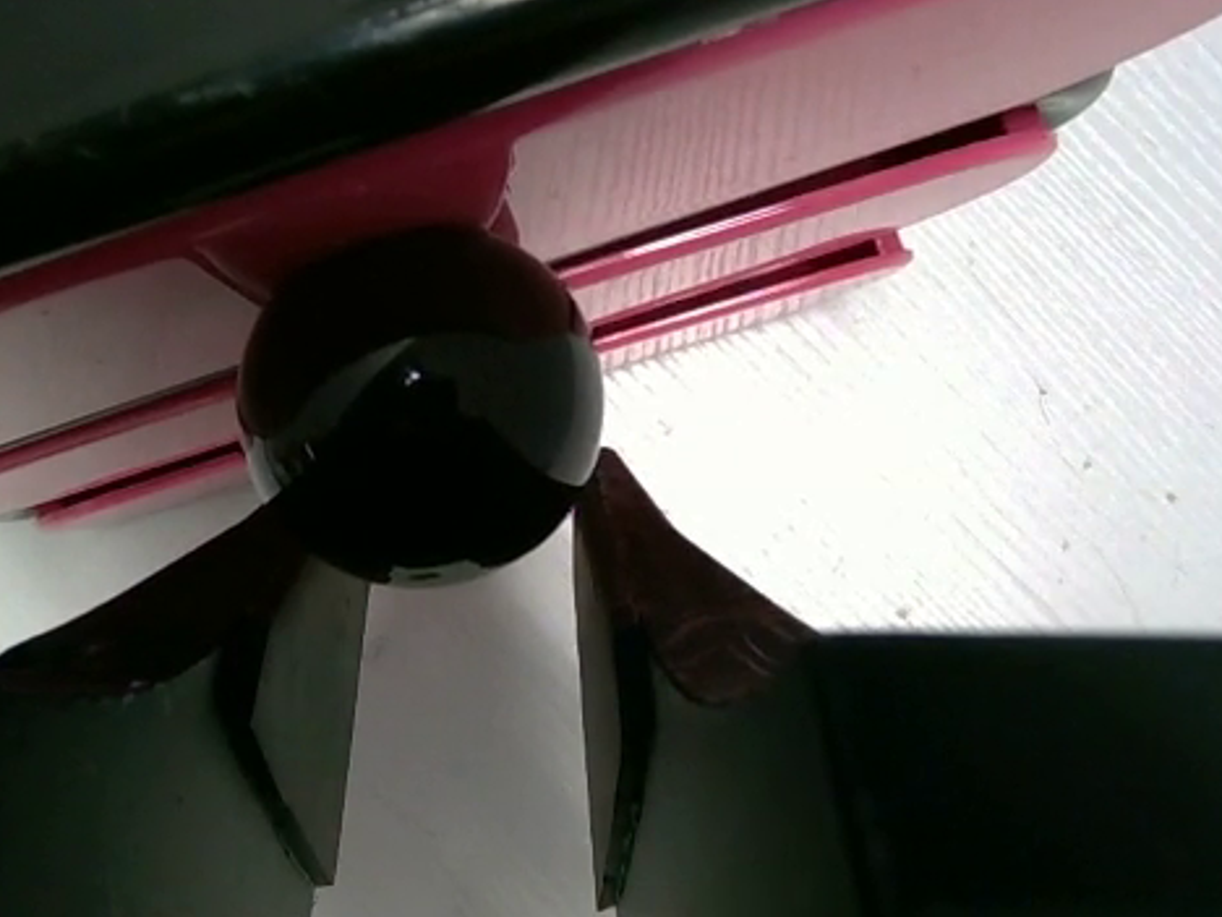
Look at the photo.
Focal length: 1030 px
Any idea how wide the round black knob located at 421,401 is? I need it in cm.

3.0 centimeters wide.

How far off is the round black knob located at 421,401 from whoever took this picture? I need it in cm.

7.8 centimeters, roughly.

